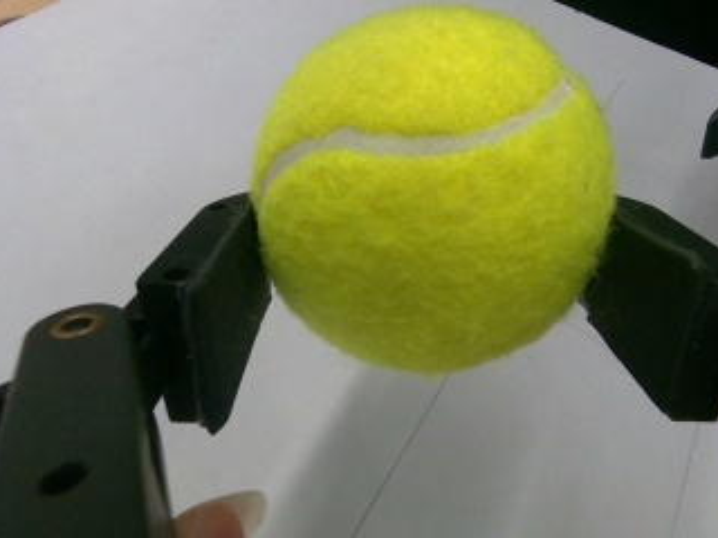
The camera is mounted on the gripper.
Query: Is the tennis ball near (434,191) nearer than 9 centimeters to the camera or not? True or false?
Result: true
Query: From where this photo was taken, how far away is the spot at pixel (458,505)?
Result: 16.1 centimeters
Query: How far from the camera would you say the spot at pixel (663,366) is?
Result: 7.2 centimeters
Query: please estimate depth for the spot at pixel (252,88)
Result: 26.8 centimeters
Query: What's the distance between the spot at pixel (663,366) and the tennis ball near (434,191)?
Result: 4.7 centimeters
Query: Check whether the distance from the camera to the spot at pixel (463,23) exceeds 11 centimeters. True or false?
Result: false
